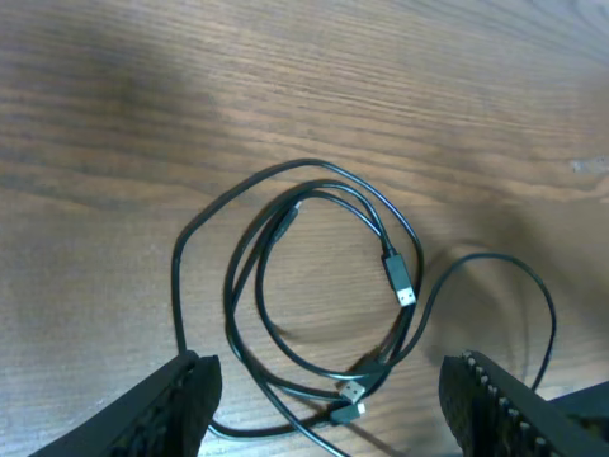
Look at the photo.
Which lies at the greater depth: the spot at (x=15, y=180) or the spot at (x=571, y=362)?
The spot at (x=571, y=362).
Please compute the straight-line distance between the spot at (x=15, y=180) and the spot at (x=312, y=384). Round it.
Approx. 21 cm.
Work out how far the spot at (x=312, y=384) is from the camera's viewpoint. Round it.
Approx. 28 cm.
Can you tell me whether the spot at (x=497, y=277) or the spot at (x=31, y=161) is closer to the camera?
The spot at (x=31, y=161).
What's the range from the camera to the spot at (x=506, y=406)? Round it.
Approx. 7 cm.
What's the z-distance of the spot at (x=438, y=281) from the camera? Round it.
Approx. 33 cm.
